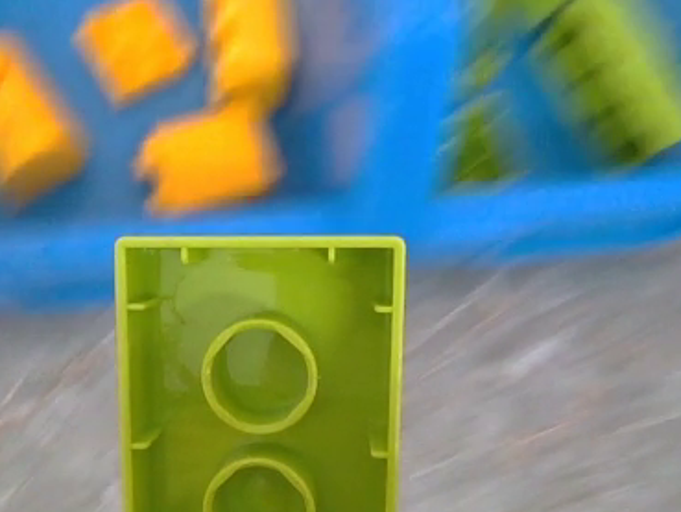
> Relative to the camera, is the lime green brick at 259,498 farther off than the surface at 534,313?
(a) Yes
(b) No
b
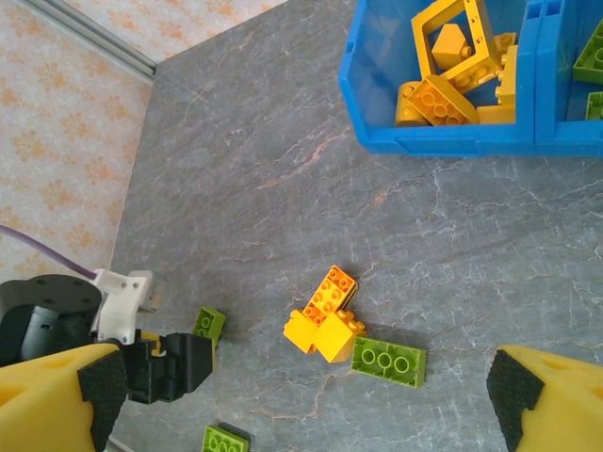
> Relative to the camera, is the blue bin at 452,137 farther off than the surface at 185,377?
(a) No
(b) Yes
a
